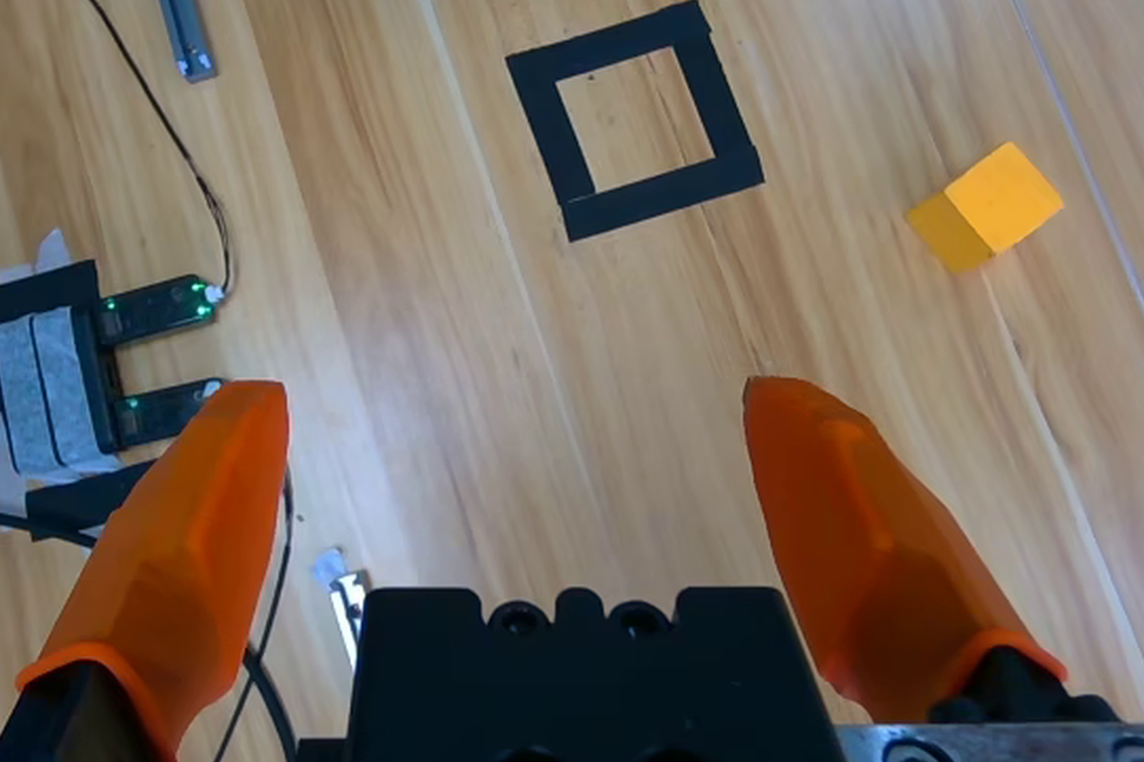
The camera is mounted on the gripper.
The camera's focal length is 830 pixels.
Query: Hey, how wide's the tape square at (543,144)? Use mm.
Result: Just about 101 millimeters.
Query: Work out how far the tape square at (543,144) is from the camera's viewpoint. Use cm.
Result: The depth is 41.5 centimeters.
